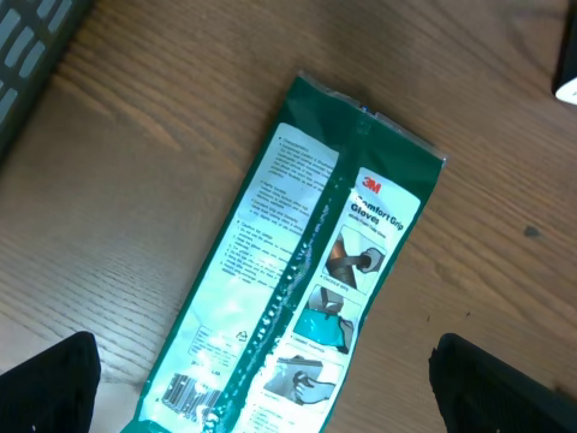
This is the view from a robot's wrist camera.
[request] In image coordinates, is the end effector's position right of the barcode?
[reply] Yep.
[request] As the camera sees it, how much left or right, up or down, and forward or back does the green plastic glove packet at x=248, y=377 need to travel to get to the barcode at x=191, y=397? Report lengths in centimeters.
[reply] 4 cm to the left; 1 cm down; 0 cm back.
